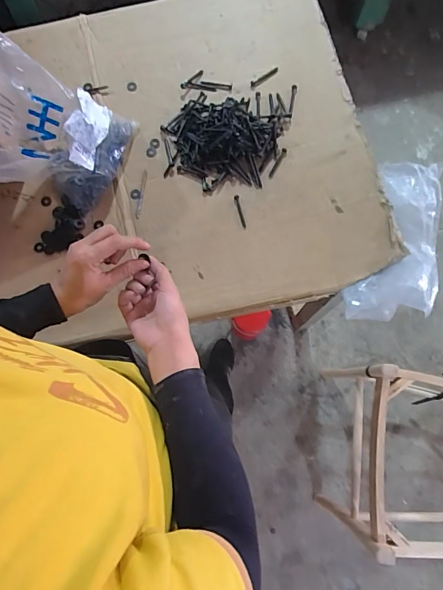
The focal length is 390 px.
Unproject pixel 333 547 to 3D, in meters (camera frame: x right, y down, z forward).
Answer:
(0.366, 0.828, 1.269)

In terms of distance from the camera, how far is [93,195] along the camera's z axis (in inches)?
27.38

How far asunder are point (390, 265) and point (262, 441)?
0.93m

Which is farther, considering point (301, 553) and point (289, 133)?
point (301, 553)

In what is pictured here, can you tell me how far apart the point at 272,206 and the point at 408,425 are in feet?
3.53

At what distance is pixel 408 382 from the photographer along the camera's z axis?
40.29 inches

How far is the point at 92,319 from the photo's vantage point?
649 mm

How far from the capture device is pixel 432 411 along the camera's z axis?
134.9 centimetres

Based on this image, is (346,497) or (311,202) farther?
(346,497)

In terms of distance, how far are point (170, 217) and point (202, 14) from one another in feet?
1.54

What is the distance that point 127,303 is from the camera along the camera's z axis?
1.678ft

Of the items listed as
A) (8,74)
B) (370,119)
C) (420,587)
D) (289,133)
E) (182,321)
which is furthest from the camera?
(370,119)

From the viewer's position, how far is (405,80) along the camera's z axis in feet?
5.52

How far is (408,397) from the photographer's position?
1.35 m

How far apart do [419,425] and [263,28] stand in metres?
1.32

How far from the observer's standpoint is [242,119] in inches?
27.83

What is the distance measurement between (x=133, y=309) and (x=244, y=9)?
2.310 feet

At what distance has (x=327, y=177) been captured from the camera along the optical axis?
71.2 cm

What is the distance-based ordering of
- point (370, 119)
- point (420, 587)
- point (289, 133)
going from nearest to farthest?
point (289, 133) < point (420, 587) < point (370, 119)

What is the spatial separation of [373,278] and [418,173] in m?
0.21

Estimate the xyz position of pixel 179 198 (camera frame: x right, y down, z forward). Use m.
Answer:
(-0.078, -0.178, 0.718)

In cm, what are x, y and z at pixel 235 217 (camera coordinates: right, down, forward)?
(2.5, -13.9, 69.9)

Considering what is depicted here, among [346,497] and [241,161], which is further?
[346,497]
